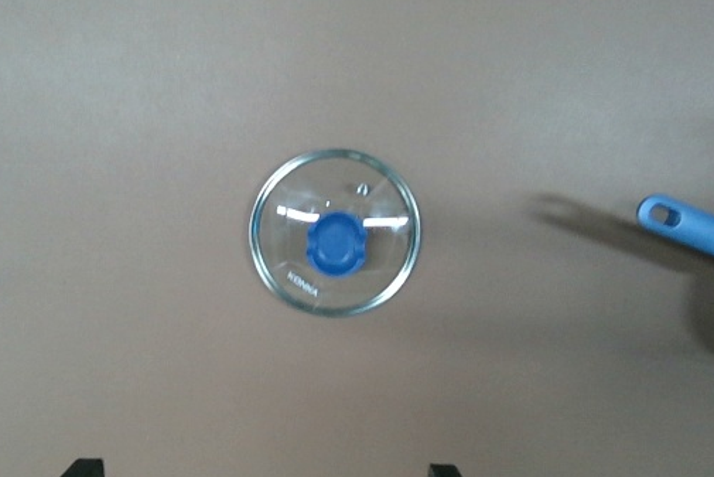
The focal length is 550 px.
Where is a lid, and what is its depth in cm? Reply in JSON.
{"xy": [335, 217], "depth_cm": 50.9}
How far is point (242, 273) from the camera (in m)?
0.573
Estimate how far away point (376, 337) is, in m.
0.590
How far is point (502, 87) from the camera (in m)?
0.528
